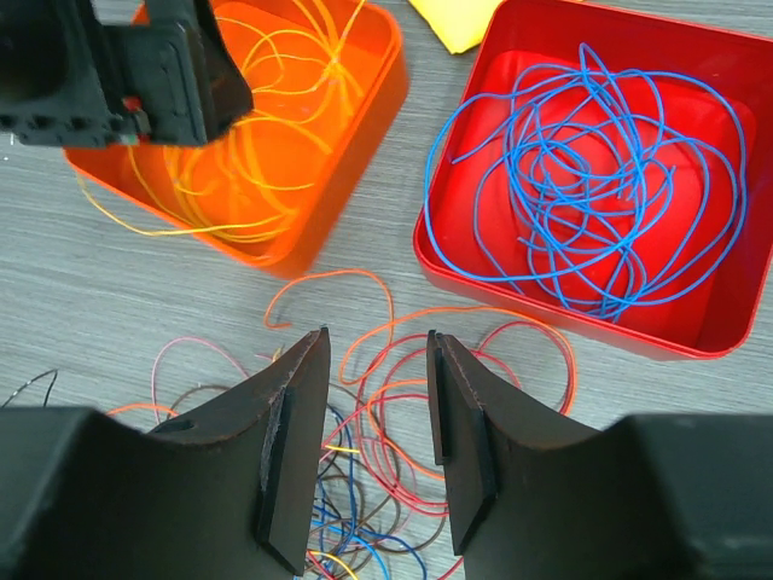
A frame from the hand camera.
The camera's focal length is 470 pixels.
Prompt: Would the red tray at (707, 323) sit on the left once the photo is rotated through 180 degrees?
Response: yes

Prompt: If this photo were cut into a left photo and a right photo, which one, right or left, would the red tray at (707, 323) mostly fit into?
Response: right

